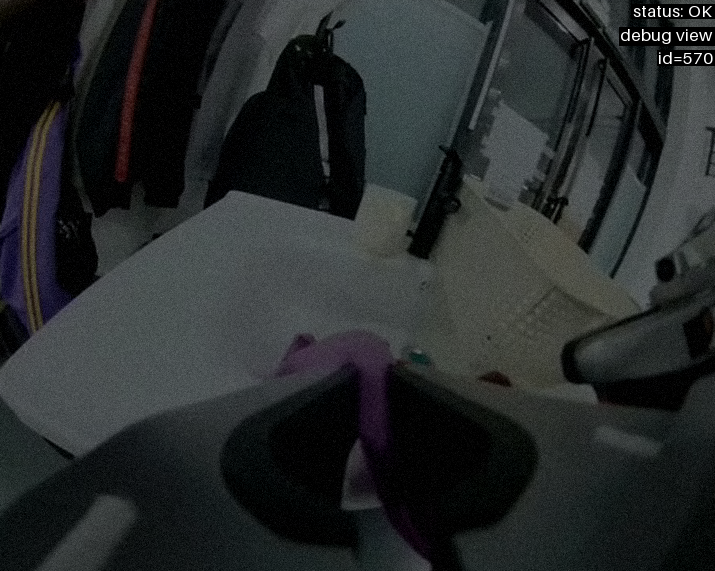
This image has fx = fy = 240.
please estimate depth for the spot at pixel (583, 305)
about 160 millimeters

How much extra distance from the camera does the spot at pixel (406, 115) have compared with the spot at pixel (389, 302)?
about 596 millimeters

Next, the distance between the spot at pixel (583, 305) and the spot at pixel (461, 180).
about 278 millimeters

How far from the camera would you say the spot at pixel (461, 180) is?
about 353 millimeters

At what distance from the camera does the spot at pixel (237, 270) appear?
about 227 millimeters

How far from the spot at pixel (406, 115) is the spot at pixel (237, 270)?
about 1180 millimeters

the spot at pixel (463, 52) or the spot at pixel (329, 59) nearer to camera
the spot at pixel (329, 59)

